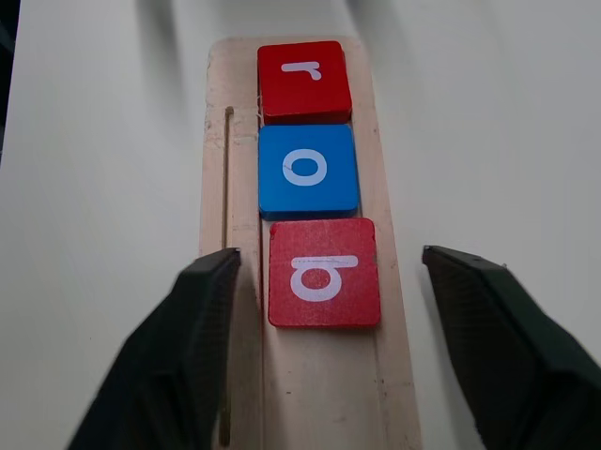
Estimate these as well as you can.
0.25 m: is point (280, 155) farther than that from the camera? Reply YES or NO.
NO
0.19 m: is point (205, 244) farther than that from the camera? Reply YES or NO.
NO
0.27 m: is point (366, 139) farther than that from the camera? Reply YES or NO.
NO
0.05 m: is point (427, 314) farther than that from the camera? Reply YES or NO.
YES
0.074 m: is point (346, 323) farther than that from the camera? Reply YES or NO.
YES
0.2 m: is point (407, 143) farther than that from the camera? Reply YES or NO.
NO
